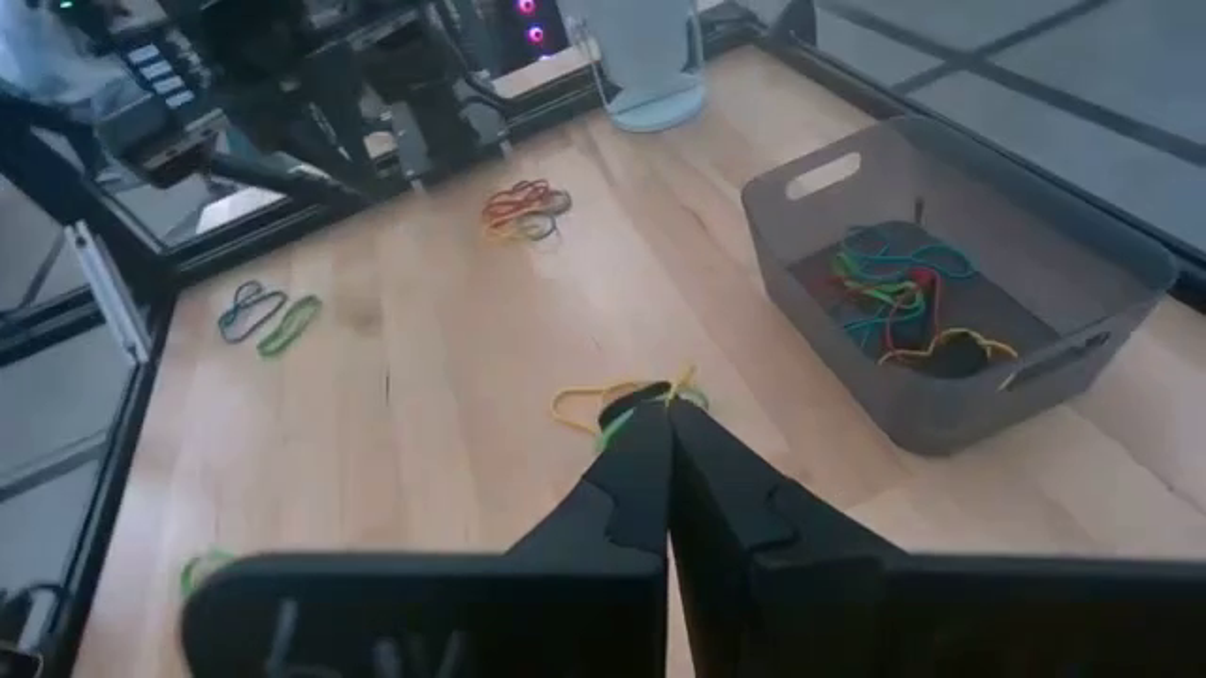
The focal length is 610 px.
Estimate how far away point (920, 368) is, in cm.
36.3
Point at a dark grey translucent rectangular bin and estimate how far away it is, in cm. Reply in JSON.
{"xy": [1078, 274], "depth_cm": 33.7}
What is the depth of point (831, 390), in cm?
37.7
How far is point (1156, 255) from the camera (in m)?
0.289
